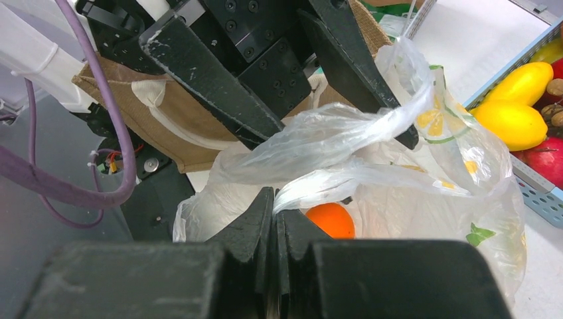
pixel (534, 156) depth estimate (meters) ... 0.38
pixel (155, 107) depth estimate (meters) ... 0.31
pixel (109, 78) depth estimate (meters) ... 0.35
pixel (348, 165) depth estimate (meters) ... 0.13
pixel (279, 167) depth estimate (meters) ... 0.14
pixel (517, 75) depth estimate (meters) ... 0.41
